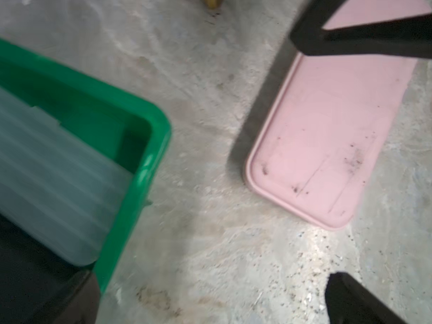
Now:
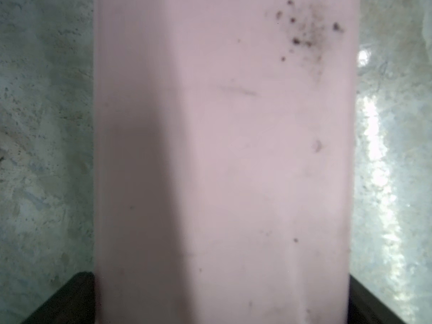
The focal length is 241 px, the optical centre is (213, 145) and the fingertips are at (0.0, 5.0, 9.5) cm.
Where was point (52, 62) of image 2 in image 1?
out of view
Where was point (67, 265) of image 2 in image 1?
[230, 80]
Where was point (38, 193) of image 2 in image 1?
[231, 39]
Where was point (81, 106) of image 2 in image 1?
[275, 14]
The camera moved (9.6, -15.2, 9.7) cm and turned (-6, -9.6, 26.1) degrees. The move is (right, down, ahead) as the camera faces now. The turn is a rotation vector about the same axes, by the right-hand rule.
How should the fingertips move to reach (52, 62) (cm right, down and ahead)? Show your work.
Same point in image 1: out of view, so can't triangulate
Depth ≈ 11.9 cm
Right of the camera ≈ -7.9 cm
Down from the camera ≈ -3.9 cm
Offset = (right, down, depth) - fingertips = (-7.9, -3.9, 11.9) - (0.0, 5.0, 9.5) = (-7.9, -8.9, 2.4) cm
Between the fingers? no
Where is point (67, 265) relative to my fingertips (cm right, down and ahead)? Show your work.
Same point in image 1: (230, 80)
Lens distortion: small
With the camera's turn undone = (230, 80) rotated by (6, 9.6, -26.1) degrees = (233, 41)
Shift in y = 41 - 265 = -224 px
Pixels from centre = 41 - 145 = -104 px
Depth = (focal length × move down - pixels from centre × move ahead) / shift = (241 × (-15.2) - (-104) × 9.7) / (-224) = (-3663.2 - (-1008.8)) / (-224) = -2654.4 / (-224) = 11.8 cm
Right of the camera ≈ -7.2 cm
Down from the camera ≈ 5.5 cm
Offset = (right, down, depth) - fingertips = (-7.2, 5.5, 11.8) - (0.0, 5.0, 9.5) = (-7.2, 0.5, 2.3) cm
Between the fingers? no
